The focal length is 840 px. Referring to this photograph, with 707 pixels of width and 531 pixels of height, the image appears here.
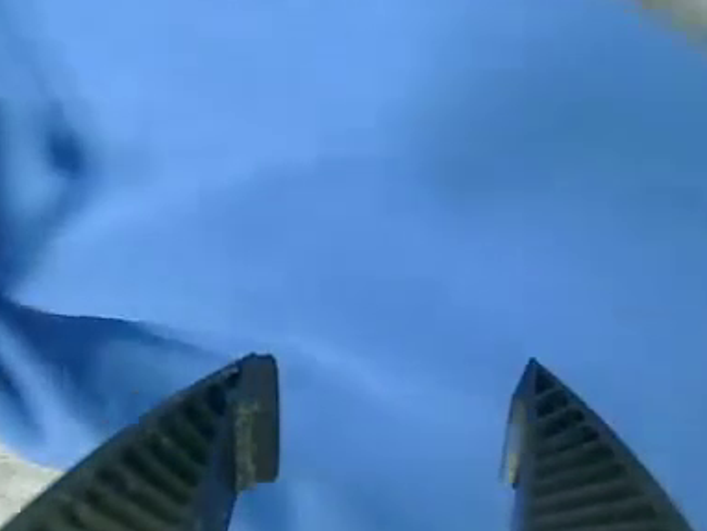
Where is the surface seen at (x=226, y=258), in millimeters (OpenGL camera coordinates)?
(-27, 2, -179)

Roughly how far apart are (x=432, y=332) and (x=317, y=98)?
5.8 centimetres

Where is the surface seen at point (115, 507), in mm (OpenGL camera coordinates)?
(-27, -28, -95)

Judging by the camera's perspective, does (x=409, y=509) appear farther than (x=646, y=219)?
Yes

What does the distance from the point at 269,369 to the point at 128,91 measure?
0.068m

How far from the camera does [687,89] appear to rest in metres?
0.159

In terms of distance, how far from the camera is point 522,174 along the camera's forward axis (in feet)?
0.552

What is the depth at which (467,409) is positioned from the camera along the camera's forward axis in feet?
0.648

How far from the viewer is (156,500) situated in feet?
0.319

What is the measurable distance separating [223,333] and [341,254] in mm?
34

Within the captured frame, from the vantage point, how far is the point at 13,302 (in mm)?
186

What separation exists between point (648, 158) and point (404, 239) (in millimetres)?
50

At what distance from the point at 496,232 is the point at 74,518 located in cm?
10.7

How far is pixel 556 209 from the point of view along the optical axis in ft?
0.563

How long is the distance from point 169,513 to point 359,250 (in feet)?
0.296

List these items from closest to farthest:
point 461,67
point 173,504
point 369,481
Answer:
point 173,504
point 461,67
point 369,481

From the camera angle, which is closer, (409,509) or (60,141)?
(60,141)

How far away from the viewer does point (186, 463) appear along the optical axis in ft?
0.344

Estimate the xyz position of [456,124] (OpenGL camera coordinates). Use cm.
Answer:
(2.0, 2.7, -16.4)

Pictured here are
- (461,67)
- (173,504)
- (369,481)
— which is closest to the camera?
(173,504)

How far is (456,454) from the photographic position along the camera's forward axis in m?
0.205

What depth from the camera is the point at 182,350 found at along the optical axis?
0.193 metres

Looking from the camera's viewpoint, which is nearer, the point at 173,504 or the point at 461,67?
the point at 173,504
